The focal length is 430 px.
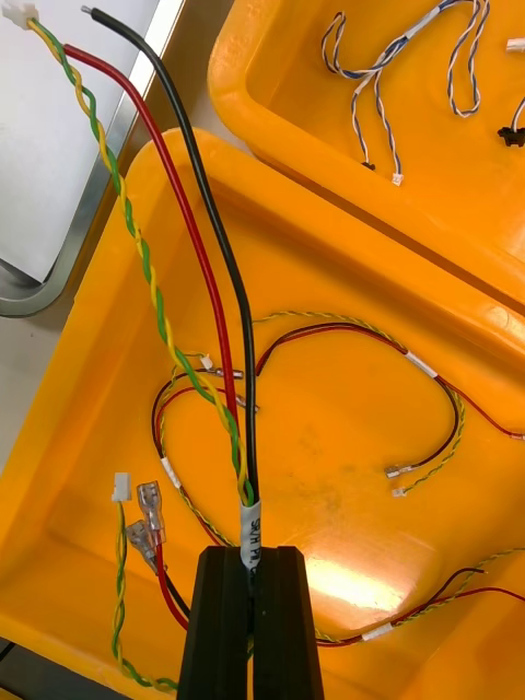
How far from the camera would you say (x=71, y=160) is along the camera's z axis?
0.243m

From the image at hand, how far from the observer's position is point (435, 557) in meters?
0.298

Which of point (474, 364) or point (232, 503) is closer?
point (474, 364)

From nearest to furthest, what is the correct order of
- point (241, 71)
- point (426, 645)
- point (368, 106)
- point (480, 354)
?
1. point (241, 71)
2. point (368, 106)
3. point (480, 354)
4. point (426, 645)

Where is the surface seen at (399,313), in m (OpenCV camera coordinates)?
(0.087, -0.022, 0.256)

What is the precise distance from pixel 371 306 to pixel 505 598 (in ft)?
0.730

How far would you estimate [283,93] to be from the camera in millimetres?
229

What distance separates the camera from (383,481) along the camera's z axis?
0.286 m

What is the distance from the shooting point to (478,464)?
10.97 inches

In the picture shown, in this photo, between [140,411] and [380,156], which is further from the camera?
[140,411]

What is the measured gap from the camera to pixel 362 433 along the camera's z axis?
0.911 ft

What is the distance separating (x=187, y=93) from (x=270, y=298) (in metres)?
0.122

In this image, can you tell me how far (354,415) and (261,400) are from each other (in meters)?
0.060

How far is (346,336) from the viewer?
0.262m

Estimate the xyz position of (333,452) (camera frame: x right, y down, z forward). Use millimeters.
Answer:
(52, 67, 282)

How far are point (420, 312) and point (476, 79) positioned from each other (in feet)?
0.407

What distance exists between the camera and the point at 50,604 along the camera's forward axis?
0.273 metres

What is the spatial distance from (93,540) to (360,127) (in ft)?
1.062

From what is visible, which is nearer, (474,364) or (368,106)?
(368,106)

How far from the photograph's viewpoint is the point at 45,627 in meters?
0.259

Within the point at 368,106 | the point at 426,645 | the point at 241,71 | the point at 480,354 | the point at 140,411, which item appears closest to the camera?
the point at 241,71

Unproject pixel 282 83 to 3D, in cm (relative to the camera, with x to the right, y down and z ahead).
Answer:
(1.6, -14.1, 22.7)

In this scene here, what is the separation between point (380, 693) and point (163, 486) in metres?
0.241
